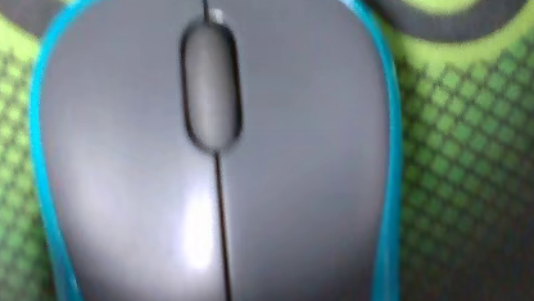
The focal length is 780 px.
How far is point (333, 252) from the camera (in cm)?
11.2
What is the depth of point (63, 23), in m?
0.121
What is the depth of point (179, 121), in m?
0.114
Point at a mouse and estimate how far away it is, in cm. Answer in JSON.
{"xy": [215, 112], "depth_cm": 11.4}
